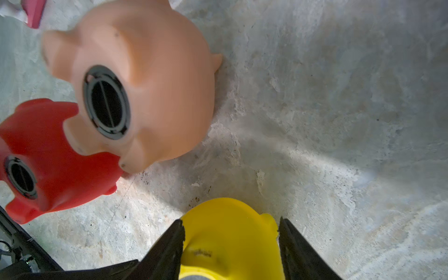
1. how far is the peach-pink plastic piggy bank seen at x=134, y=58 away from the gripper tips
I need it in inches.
4.0 in
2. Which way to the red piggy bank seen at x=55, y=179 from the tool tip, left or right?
left
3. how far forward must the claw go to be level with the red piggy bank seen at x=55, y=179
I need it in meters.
0.052 m
